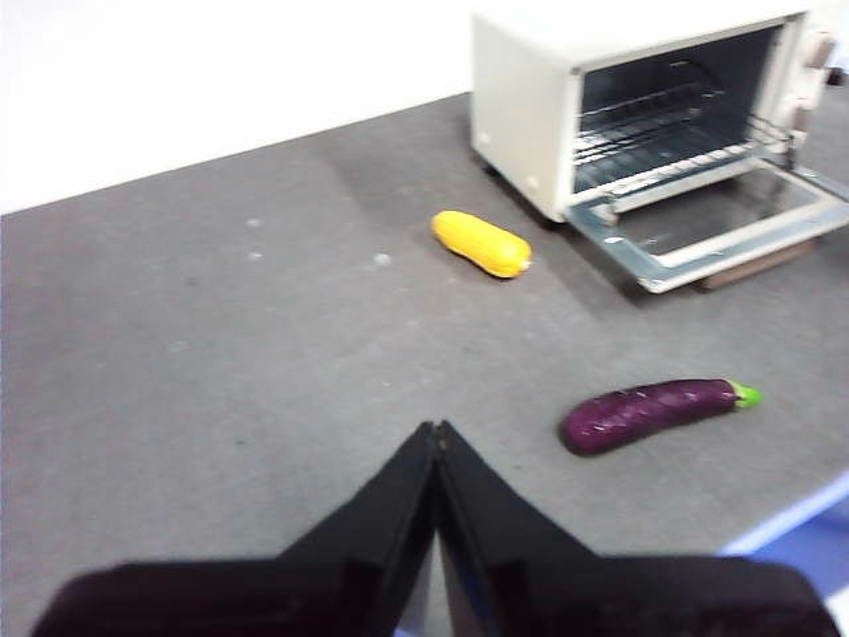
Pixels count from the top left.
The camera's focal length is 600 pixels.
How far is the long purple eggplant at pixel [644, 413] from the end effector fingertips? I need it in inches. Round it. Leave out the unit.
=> 15
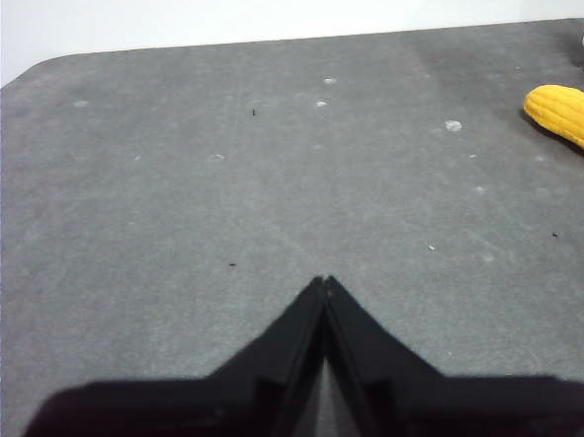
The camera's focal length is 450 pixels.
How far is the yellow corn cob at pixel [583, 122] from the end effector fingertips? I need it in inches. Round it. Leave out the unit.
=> 14
